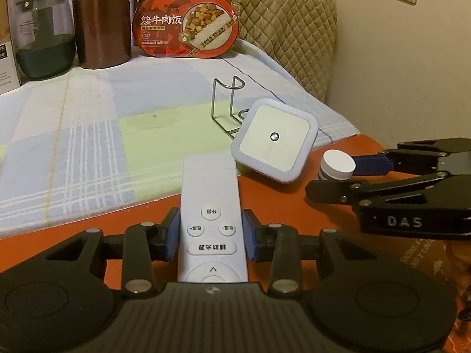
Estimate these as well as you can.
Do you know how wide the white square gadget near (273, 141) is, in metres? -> approx. 0.062 meters
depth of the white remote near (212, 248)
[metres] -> approx. 0.133 meters
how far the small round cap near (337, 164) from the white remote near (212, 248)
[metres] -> approx. 0.127 meters
